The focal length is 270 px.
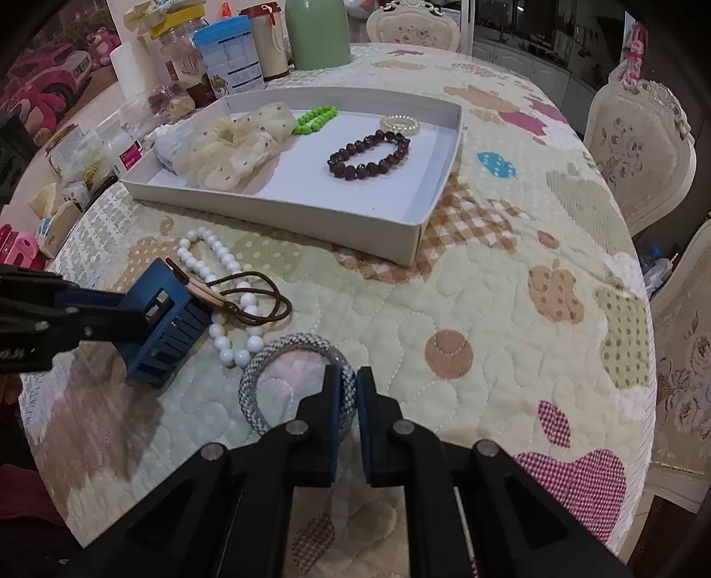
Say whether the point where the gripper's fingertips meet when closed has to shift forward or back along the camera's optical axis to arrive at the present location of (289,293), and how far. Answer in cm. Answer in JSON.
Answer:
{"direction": "forward", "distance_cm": 2.6}

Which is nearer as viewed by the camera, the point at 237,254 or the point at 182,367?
the point at 182,367

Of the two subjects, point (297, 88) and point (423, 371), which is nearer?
point (423, 371)

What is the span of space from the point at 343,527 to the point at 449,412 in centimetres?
7.5

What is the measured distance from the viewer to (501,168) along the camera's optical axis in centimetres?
19.8

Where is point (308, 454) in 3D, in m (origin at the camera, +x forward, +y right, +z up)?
(0.072, -0.010, -0.045)

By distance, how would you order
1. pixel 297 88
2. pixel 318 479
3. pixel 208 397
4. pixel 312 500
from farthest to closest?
pixel 297 88 → pixel 208 397 → pixel 312 500 → pixel 318 479

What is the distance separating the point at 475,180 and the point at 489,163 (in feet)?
0.14

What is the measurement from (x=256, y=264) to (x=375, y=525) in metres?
0.16

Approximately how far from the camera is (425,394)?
121mm

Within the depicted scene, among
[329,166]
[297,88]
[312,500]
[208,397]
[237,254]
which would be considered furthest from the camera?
[297,88]

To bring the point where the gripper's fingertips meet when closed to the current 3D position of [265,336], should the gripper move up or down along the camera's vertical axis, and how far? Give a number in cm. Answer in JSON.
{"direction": "up", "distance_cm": 1.9}

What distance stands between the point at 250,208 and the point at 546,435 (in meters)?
0.22

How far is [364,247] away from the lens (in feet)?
0.51

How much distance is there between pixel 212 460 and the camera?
6.1 cm

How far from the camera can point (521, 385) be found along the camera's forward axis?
0.12 metres

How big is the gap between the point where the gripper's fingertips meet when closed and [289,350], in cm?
3.2

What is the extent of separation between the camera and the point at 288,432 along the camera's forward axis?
7.5cm

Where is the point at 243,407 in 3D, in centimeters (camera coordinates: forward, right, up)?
(12.0, -4.9, -5.1)

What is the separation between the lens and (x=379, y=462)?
0.07 meters

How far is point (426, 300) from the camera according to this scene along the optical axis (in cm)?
14.5

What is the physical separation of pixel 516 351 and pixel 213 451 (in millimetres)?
146

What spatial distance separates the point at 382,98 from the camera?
23.8 cm

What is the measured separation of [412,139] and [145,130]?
18.59 inches

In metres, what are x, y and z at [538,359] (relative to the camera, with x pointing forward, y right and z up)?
(0.120, 0.109, -0.031)

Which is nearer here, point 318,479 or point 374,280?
point 318,479

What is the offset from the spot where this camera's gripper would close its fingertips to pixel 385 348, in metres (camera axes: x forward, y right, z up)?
(0.005, 0.020, 0.014)
